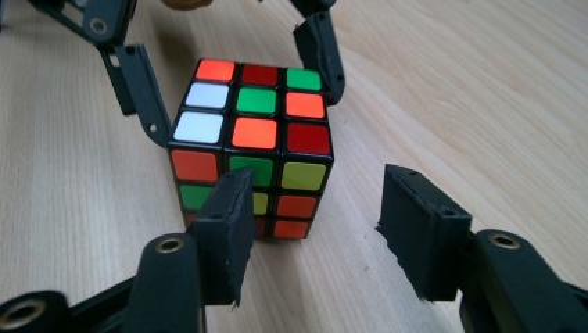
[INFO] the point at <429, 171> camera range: 18.3 centimeters.
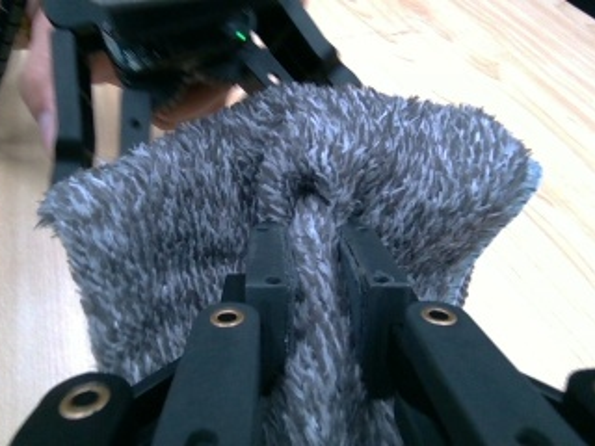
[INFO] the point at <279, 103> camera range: 10.9 centimeters.
